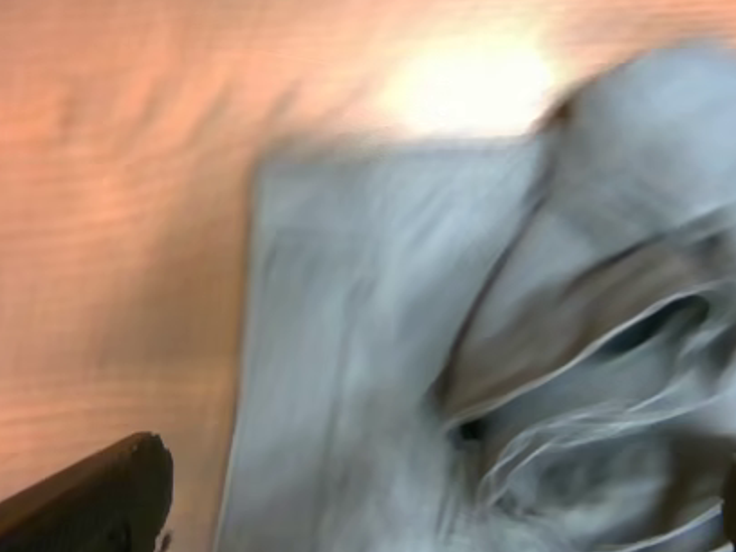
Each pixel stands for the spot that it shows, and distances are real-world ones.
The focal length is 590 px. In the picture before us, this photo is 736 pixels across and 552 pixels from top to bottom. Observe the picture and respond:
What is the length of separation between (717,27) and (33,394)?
1.160 ft

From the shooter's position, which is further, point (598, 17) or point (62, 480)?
point (598, 17)

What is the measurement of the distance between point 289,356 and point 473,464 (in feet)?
0.328

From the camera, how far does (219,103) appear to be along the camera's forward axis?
0.855ft

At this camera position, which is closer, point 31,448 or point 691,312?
point 691,312

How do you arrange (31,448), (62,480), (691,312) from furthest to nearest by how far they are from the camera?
(31,448) > (691,312) > (62,480)

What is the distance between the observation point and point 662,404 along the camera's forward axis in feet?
0.816

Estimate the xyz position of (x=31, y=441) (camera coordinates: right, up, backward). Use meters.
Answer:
(-0.142, -0.070, -0.273)

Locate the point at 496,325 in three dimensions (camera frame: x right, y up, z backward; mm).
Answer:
(60, -23, -265)

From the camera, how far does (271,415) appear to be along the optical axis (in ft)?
0.896

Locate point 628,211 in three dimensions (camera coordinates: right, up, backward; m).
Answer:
(0.118, 0.029, -0.252)

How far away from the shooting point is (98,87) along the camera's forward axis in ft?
0.852

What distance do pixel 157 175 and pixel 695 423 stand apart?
10.34 inches

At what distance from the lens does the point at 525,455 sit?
25.5 cm

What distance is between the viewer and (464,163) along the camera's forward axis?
0.264 m

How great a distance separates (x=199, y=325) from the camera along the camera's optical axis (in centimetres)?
26.9

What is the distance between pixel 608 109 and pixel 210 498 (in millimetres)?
252

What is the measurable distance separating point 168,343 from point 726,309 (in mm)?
248

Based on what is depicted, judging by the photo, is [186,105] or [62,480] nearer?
[62,480]

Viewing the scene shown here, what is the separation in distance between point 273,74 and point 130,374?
0.471 feet

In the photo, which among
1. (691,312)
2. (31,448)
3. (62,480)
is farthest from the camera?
(31,448)

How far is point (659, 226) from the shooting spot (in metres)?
0.249

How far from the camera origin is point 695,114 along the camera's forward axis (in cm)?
24.6
